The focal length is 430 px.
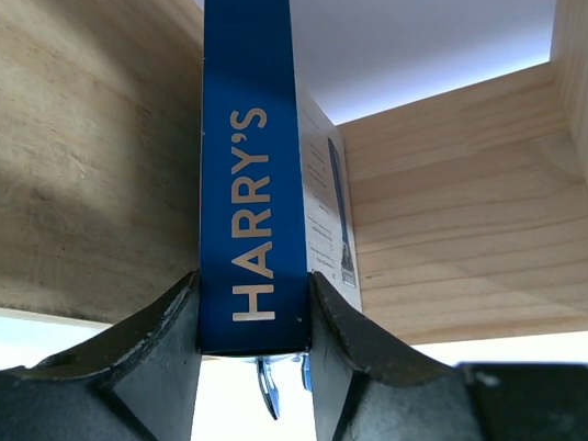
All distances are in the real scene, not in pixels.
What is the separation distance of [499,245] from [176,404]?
0.280m

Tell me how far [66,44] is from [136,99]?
0.123 ft

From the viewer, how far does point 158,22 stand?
0.221 m

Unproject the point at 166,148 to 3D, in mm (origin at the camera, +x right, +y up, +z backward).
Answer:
(-62, 35, -206)

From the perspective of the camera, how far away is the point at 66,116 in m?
0.155

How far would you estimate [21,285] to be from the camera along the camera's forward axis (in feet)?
0.417

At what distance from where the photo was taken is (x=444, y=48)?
0.349 m

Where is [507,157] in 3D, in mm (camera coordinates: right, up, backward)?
(159, 47, -328)

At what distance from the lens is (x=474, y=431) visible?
0.032m

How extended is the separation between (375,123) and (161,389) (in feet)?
1.117

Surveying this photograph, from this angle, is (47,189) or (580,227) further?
(580,227)

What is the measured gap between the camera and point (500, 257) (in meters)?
0.309

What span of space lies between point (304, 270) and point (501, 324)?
0.222 metres

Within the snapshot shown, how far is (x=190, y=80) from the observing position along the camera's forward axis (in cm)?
23.8

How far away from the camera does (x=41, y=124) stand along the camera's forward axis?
14.4 cm

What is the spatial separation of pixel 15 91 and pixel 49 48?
0.026 meters

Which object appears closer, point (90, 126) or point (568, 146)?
point (90, 126)

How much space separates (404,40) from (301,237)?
0.267 m

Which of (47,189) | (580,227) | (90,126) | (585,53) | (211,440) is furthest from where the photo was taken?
(211,440)

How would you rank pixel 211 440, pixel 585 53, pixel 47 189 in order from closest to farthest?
pixel 47 189 < pixel 585 53 < pixel 211 440

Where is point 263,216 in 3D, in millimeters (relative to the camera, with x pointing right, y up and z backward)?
(-10, 1, -137)

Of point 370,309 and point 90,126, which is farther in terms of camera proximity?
point 370,309

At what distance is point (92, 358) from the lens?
0.237ft
